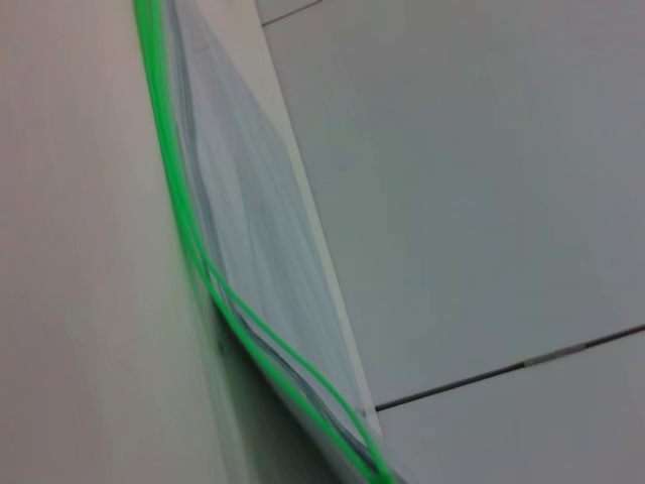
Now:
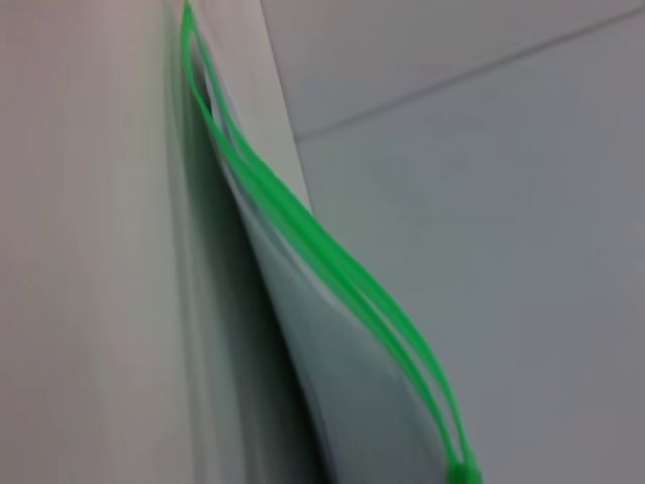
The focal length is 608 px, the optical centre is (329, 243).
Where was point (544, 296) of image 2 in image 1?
[500, 162]
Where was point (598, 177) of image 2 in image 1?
[552, 49]
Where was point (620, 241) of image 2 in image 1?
[570, 108]
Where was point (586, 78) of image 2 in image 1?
out of view
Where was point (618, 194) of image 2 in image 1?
[570, 64]
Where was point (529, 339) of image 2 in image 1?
[485, 201]
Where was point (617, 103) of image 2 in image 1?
out of view
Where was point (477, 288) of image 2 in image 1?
[438, 158]
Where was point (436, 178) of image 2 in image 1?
[401, 56]
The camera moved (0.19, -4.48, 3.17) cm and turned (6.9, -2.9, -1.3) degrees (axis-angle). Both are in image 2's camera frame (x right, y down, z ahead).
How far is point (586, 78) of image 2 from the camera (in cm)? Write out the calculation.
In image 1: out of view, so can't triangulate
Depth: about 55.7 cm
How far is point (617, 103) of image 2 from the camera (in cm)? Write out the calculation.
In image 1: out of view, so can't triangulate
Depth: about 53.9 cm
